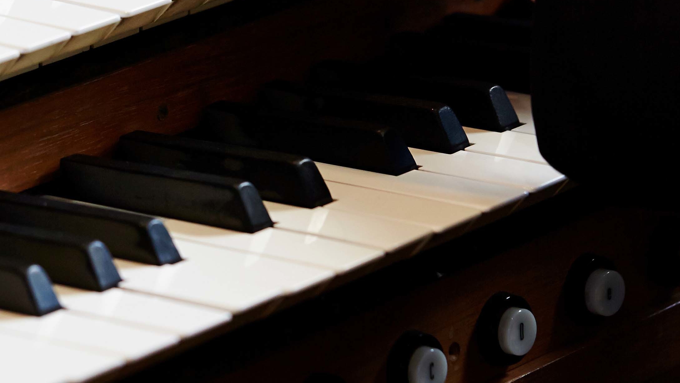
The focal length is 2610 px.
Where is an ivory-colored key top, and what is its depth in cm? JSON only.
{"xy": [141, 309], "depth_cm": 90.2}
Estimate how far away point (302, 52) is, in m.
1.116
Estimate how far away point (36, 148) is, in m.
1.016
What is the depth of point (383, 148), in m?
1.013
